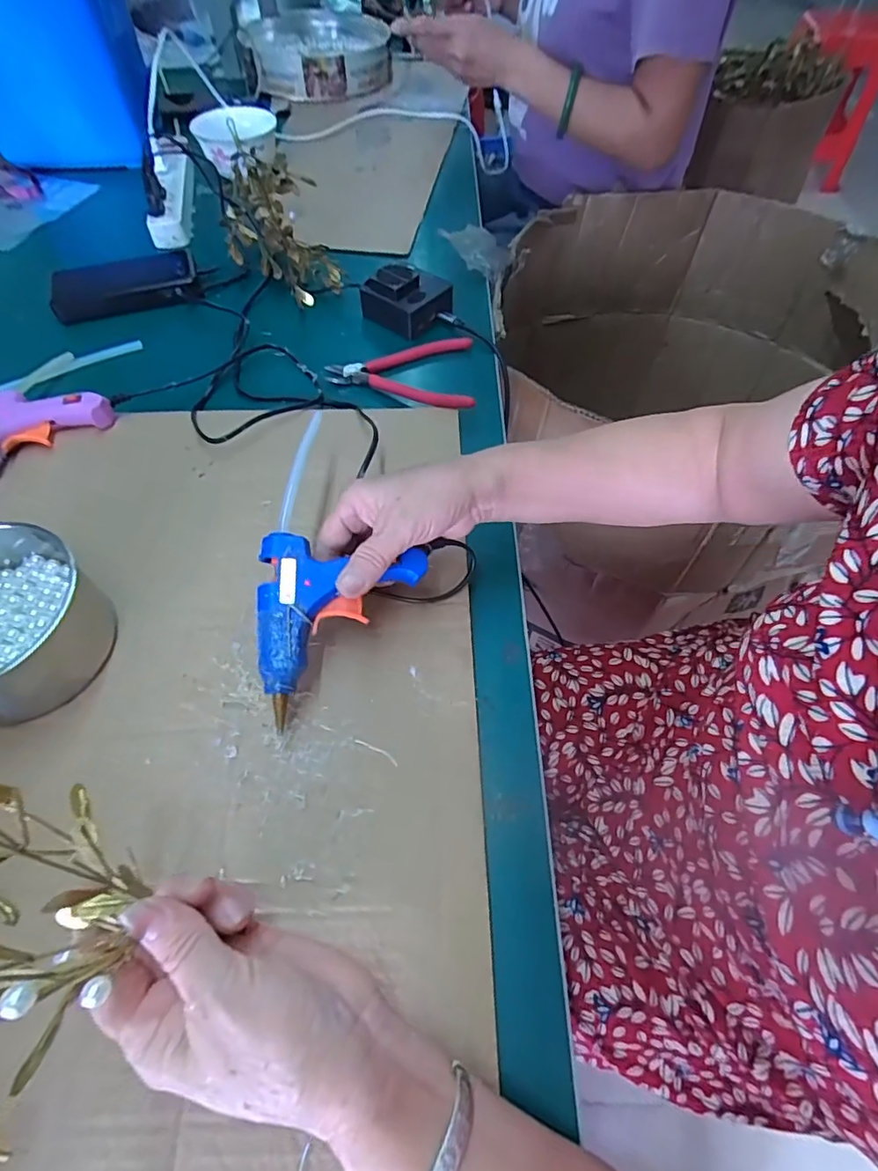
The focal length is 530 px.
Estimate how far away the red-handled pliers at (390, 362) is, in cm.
53.4
